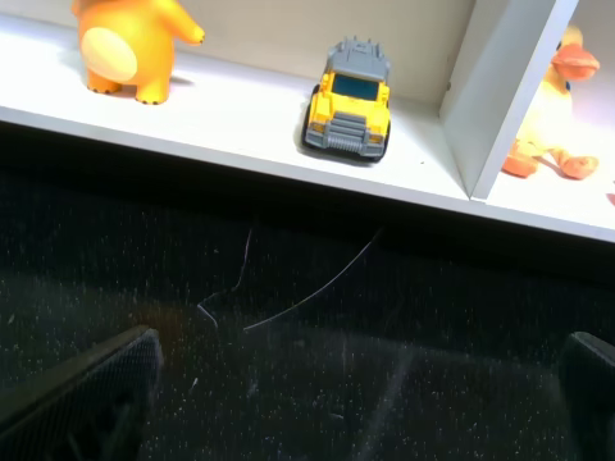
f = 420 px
pixel 133,22 distance from viewpoint - 11.6 inches
distance from camera to the truck near 346,99 - 11.1 inches
pixel 447,165 depth from viewpoint - 13.0 inches
sensor-to-pixel 452,165 distance - 13.1 inches
depth to pixel 181,290 - 12.4 inches
nearer item, pixel 304,421 vs pixel 374,51 - pixel 304,421
